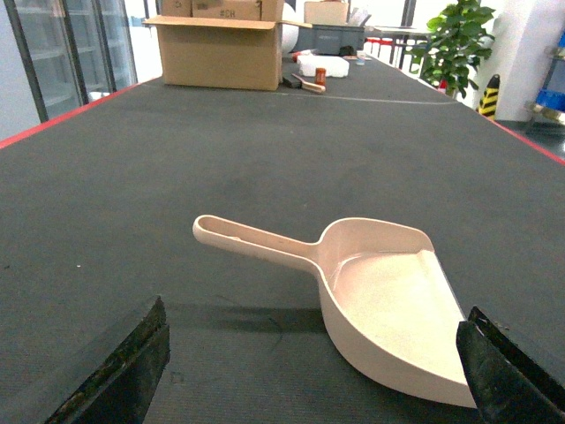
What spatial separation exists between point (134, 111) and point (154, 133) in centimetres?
28.1

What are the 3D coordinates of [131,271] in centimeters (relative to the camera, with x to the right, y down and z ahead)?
(-18.7, 6.0, 41.4)

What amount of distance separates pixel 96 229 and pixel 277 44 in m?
1.143

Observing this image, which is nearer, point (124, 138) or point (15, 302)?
point (15, 302)

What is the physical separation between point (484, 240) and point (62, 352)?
520 mm

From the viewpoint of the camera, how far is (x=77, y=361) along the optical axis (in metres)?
0.072

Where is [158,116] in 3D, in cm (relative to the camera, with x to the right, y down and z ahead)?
(-40.2, -31.4, 106.7)

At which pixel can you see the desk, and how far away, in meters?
[266, 150], 0.819 meters

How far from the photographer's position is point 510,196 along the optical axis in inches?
25.35

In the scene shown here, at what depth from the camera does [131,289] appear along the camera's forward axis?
38.6cm

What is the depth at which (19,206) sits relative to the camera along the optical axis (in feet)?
1.772

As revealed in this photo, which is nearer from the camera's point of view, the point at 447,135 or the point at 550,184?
the point at 550,184

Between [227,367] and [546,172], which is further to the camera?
[546,172]

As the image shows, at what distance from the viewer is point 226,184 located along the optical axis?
64.4 cm

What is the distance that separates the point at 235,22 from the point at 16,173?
94.6 cm

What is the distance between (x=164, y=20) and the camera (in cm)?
125.4

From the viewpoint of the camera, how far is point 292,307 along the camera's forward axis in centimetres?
37.1

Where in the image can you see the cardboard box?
[222,50]

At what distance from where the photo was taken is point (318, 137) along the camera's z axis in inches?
36.15
